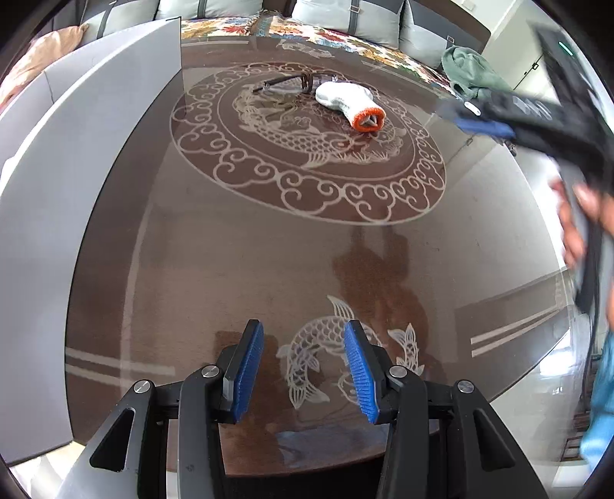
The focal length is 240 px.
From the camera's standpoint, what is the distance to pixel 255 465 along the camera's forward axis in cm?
11.7

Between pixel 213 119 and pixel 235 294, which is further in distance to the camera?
pixel 213 119

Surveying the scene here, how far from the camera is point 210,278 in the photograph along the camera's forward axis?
0.15m

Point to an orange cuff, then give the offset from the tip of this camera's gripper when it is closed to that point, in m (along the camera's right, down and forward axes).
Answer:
(357, 120), offset (0.065, -0.199, 0.094)

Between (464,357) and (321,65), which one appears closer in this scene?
(464,357)

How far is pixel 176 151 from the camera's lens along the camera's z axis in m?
0.18

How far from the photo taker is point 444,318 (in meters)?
0.19

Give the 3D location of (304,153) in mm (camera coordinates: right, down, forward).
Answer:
(4, -112, 214)

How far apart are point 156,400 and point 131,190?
0.593ft

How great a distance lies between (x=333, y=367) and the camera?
0.500 ft

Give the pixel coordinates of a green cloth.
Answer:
(468, 69)

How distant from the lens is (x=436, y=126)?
1.067ft

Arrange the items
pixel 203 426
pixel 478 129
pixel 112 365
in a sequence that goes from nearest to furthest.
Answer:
pixel 203 426
pixel 112 365
pixel 478 129

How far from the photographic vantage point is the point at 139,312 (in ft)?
0.44

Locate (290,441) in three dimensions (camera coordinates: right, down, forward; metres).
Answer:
(-0.007, 0.119, 0.128)

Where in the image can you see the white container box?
[68,126]

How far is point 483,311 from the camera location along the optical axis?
20.2cm

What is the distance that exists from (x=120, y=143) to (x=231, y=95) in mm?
148

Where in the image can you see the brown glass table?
(238,261)

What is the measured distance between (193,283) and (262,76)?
31.2 centimetres

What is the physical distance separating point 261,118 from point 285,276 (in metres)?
0.18
